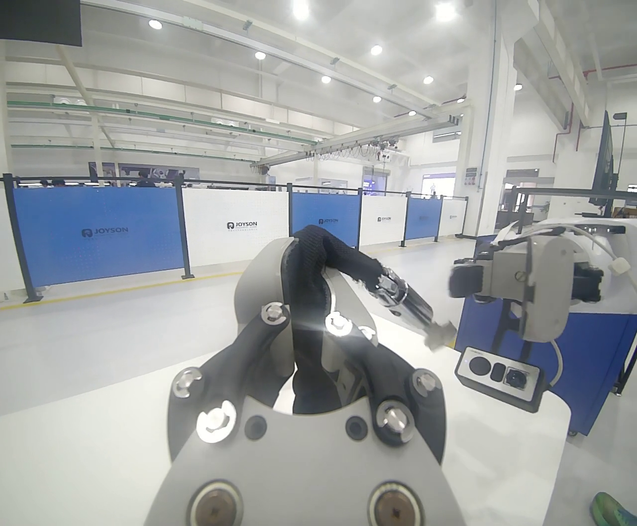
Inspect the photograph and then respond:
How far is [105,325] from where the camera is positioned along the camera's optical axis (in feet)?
5.932

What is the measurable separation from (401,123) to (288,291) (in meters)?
6.846

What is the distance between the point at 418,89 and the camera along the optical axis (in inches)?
205.00

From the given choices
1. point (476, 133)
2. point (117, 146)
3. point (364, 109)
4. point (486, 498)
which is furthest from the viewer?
point (364, 109)

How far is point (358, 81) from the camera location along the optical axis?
15.248ft

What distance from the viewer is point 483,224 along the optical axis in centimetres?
457.4

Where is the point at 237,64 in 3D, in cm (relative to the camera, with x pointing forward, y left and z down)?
(453.2, 142.3, -393.7)

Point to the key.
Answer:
(438, 335)

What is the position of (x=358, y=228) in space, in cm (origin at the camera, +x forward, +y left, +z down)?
(417.7, -86.6, -59.9)

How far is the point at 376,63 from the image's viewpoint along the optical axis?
14.933ft

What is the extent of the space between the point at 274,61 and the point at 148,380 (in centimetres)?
584.7

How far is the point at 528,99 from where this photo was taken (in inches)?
202.96

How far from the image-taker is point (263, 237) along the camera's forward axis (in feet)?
11.035

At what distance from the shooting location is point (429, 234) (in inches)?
196.01

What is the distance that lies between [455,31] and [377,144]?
2.625 metres

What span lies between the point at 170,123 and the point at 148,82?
962mm

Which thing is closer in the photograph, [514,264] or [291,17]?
[514,264]

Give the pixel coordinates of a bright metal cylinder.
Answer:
(403, 298)

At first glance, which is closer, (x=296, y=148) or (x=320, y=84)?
(x=320, y=84)
